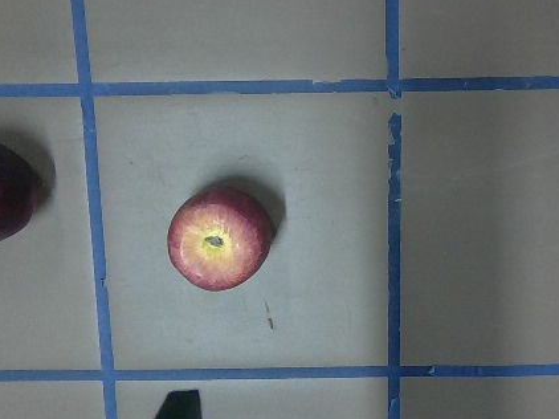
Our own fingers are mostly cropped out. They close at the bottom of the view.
Q: Tell me how much farther the gripper must advance to line up with the apple @ (220, 236).
A) 17 cm B) 27 cm
A: B) 27 cm
Q: Which side would I find the apple @ (220, 236) on relative to my fingers, left or right?
A) left B) right
A: A) left
